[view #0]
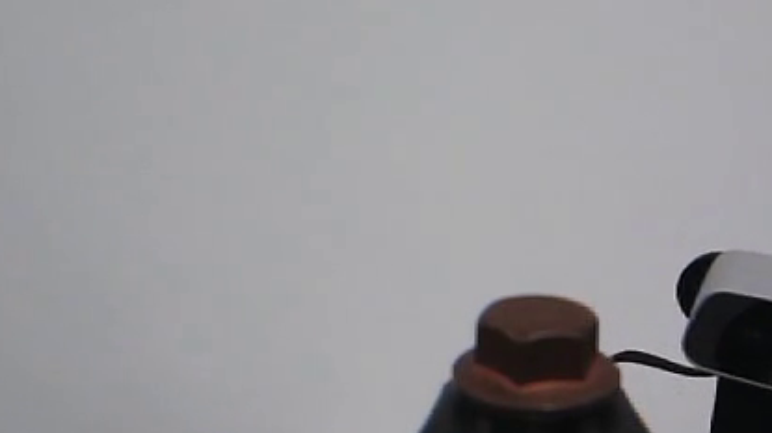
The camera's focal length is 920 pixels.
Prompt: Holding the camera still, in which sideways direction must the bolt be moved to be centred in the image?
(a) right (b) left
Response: (b) left

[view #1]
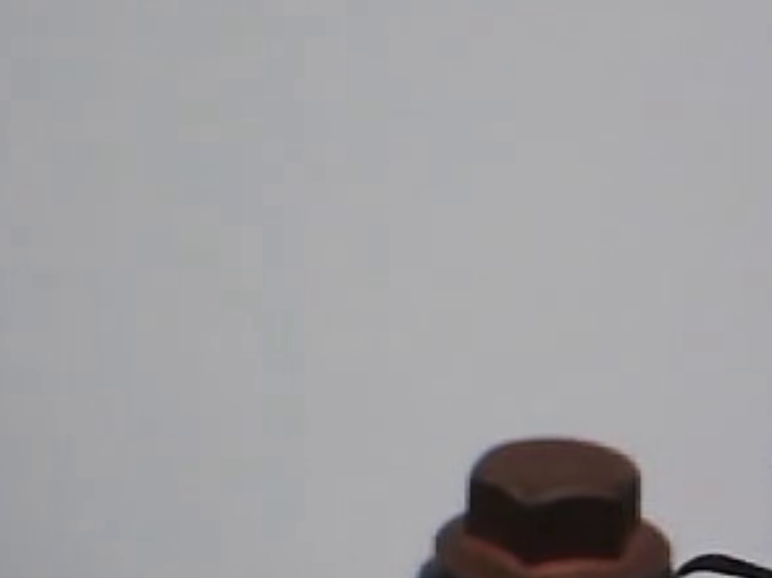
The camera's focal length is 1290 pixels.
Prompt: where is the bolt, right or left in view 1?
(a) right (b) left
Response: (a) right

